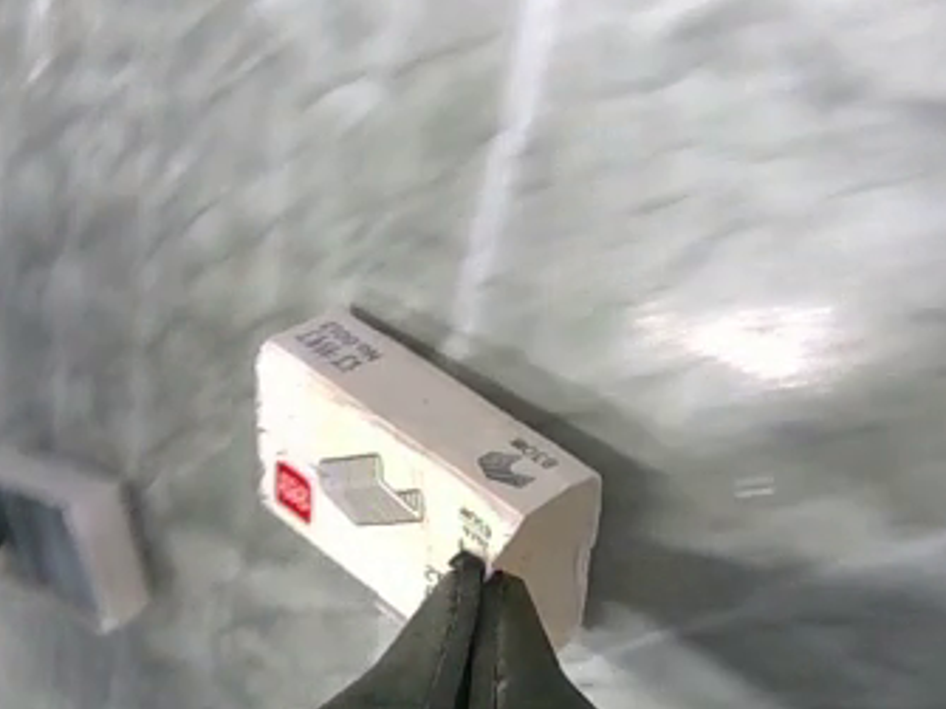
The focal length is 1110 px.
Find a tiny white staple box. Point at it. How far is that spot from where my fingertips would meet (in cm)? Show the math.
Where the fingertips would meet: at (483, 598), depth ~ 14.9 cm
Tiny white staple box: at (393, 464), depth ~ 15.0 cm
Ahead = object depth - fingertip depth = 15.0 - 14.9 = 0.1 cm
Right of the fingertips ~ -1.2 cm
Down from the fingertips ~ -1.8 cm
Total distance = sqrt(ahead**2 + right**2 + down**2) = sqrt(0.1**2 + (-1.2)**2 + (-1.8)**2) = 2.2 cm
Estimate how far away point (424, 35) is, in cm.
14.5
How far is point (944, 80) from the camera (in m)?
0.105
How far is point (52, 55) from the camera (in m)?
0.203
